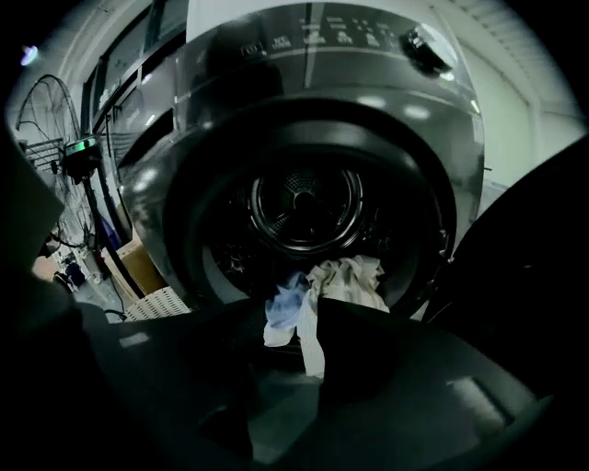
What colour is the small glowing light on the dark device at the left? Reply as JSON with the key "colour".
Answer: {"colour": "green"}
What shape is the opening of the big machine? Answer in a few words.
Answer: Round, like a circle.
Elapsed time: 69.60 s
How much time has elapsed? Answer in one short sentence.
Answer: The elapsed time is 69.60 s.
Now find how far point (363, 130) is from the clothes at (343, 277). Tell me briefly.
Answer: About 0.266 metres, straight-line.
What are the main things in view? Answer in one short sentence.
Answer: There is a front-loading washer or dryer, some cloth items at its opening, a wire-caged fan on the left, and dark gripper parts.
How far is the clothes at (343, 277) from where the picture was taken? Tell me briefly.
Answer: Somewhere near 0.281 metres.
